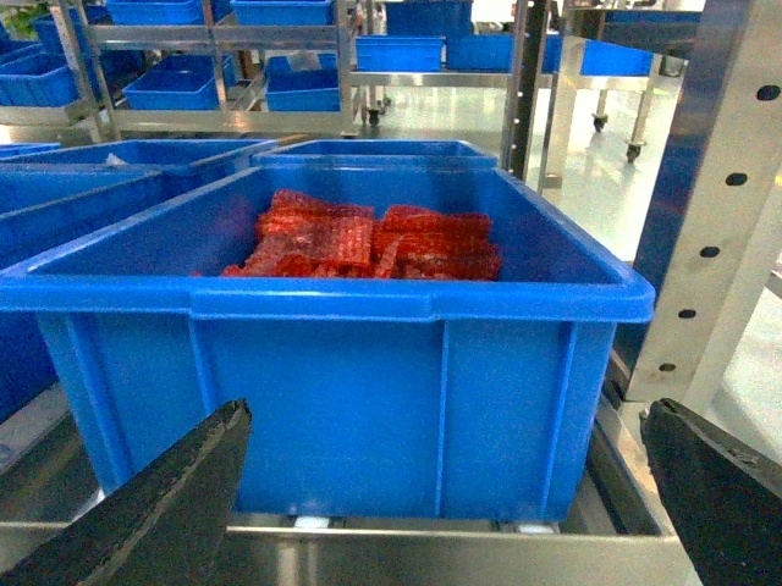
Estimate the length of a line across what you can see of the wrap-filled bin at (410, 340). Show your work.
Physical size ≈ 30.3 cm
Edge pixels: (44, 333), (610, 345)
Size in the image = √((610 - 44)² + (345 - 333)²) = 566 px
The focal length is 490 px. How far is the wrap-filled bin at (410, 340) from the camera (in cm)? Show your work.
Distance = focal length × physical size / size in the image = 490 × 30.3 / 566 = 26.2 cm
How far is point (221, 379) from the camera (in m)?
0.269
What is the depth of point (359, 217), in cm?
62.4
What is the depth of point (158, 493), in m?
0.070
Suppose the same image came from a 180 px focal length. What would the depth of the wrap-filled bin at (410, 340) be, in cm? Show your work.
Distance = focal length × physical size / size in the image = 180 × 30.3 / 566 = 9.6 cm
